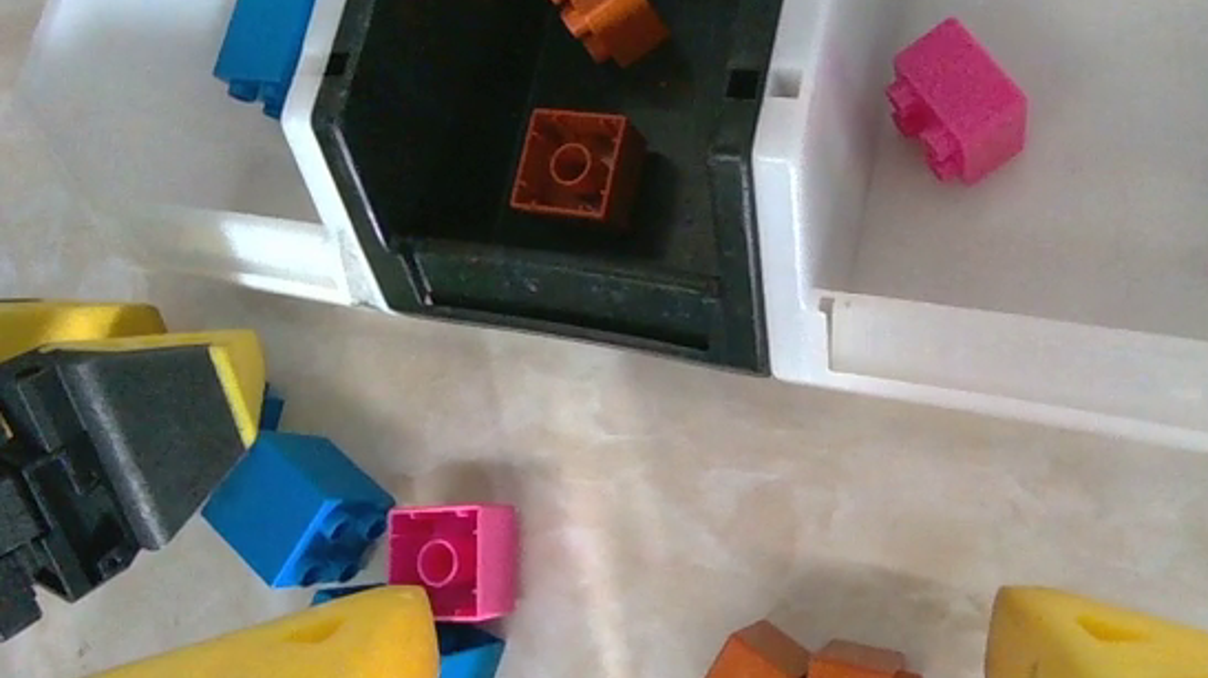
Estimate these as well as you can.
Input: Would moving the blue brick seen at (266, 40) a bit to the left, as the camera sees it, bring it sideways closer to the magenta brick seen at (955, 98)?
Output: no
Input: If the wrist rolled 180 degrees so the camera is upside down, would the blue brick seen at (266, 40) show up to the right or left of the magenta brick seen at (955, 98)?
Output: right
